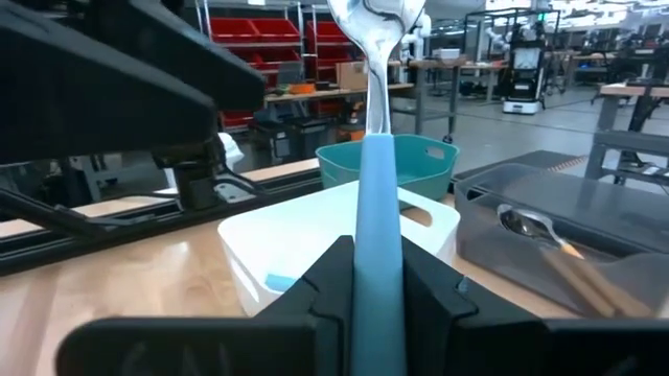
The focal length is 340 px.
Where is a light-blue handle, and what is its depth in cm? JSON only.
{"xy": [377, 335], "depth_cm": 7.4}
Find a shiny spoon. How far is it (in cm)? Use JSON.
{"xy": [374, 21], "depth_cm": 14.2}
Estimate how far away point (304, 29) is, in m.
4.468
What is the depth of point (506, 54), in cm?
487.6
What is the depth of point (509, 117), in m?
4.655
